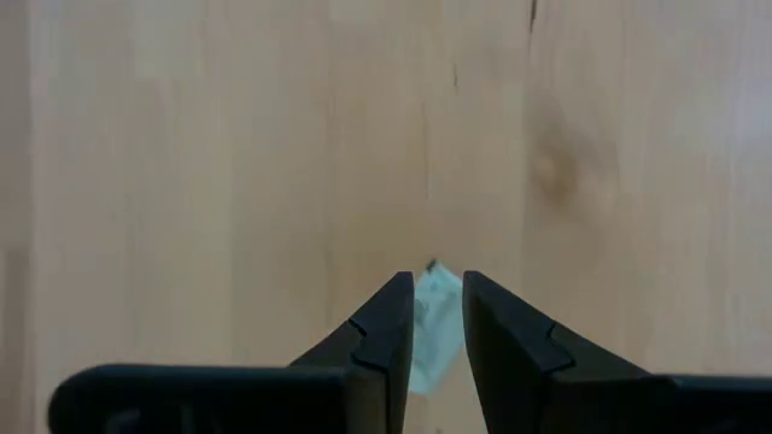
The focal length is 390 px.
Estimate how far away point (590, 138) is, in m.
0.192
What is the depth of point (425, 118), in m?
0.191
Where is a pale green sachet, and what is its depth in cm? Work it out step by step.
Pixel: (433, 332)
Endpoints: (435, 388), (442, 263)
Size in the image = sqrt((442 - 435)^2 + (388 - 263)^2) = 125 px
True size ≈ 6.1 cm
Distance = focal length * true size / size in the image = 390 * 6.1 / 125 = 19.0 cm
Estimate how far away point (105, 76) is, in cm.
18.7
